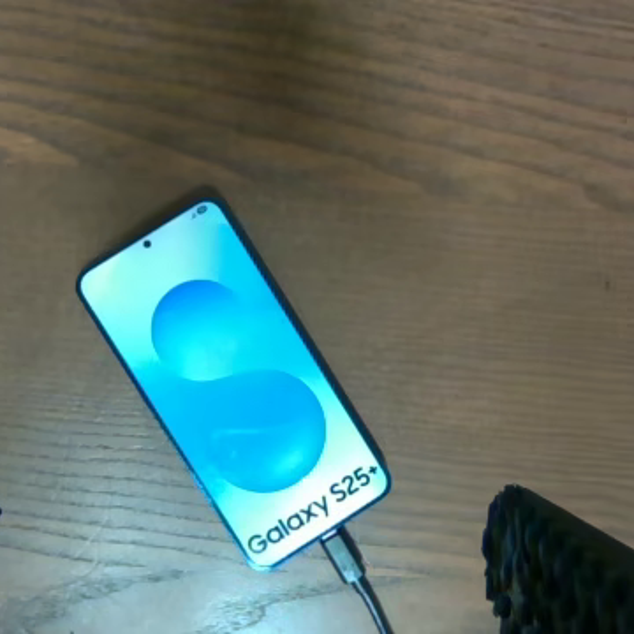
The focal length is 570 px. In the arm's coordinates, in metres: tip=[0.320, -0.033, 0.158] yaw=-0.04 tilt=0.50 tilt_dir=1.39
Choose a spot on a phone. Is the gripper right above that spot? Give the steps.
Phone: at (233, 397)
Going straight down, the gripper lands at: (205, 408)
Error right in the picture ~ 0.012 m
Error up in the picture ~ 0.005 m
Picture right, in the arm's axes = (cos(yaw), sin(yaw)) = (cos(-0.04), sin(-0.04)) = (0.999, -0.040)
Picture up, in the arm's axes = (-sin(yaw), cos(yaw)) = (0.040, 0.999)
Move = error right * picture right + error up * picture up = 0.012 * (0.999, -0.040) + 0.005 * (0.040, 0.999) = (0.012, 0.005) m
New position = tip + move = (0.320, -0.033) + (0.012, 0.005) = (0.332, -0.028) m
Length of the move = sqrt(0.012**2 + 0.005**2) = 0.013 m
Lined up (within 0.02 m)? 0.013 < 0.02, so yes
